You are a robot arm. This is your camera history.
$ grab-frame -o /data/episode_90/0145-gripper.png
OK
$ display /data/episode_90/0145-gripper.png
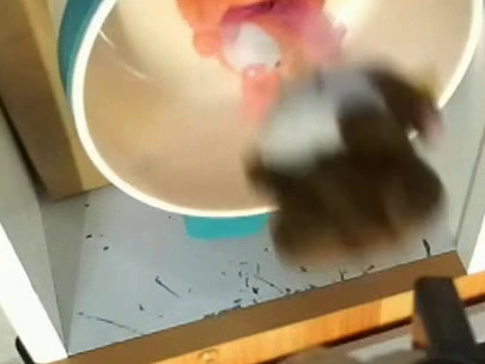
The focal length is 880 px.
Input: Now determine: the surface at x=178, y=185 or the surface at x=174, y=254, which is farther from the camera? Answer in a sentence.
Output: Between the surface at x=178, y=185 and the surface at x=174, y=254, the one lying at greater depth is the surface at x=174, y=254.
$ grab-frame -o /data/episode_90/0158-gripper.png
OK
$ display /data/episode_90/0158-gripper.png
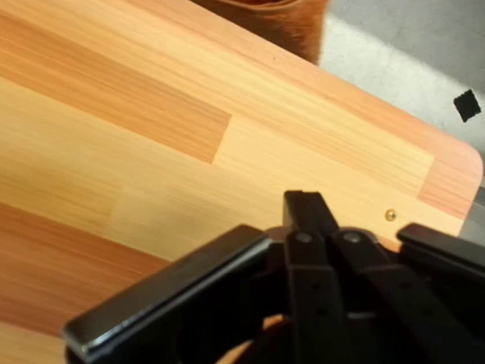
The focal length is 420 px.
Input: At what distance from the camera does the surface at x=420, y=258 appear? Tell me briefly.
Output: The scene depth at the surface at x=420, y=258 is 12.2cm.
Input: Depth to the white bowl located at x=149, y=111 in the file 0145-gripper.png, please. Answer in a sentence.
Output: The white bowl located at x=149, y=111 in the file 0145-gripper.png has a depth from the camera of 30.0cm.
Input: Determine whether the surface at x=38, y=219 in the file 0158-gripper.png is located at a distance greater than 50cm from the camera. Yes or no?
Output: No.
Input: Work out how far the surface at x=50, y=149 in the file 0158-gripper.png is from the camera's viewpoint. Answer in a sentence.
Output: Relative to the camera, the surface at x=50, y=149 in the file 0158-gripper.png sits at a depth of 22.2cm.
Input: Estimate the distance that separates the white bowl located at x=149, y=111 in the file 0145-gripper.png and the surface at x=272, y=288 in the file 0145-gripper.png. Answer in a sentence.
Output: The segment joining the white bowl located at x=149, y=111 in the file 0145-gripper.png and the surface at x=272, y=288 in the file 0145-gripper.png has a length of 8.3cm.
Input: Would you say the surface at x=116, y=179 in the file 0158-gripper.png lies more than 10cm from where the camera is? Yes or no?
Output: Yes.
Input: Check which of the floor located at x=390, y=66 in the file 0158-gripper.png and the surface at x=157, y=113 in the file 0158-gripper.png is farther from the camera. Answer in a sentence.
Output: Given the floor located at x=390, y=66 in the file 0158-gripper.png and the surface at x=157, y=113 in the file 0158-gripper.png, the farther one from the lens is the floor located at x=390, y=66 in the file 0158-gripper.png.
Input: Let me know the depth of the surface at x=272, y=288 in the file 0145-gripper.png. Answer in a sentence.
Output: From the lens, the surface at x=272, y=288 in the file 0145-gripper.png is about 33.4cm away.
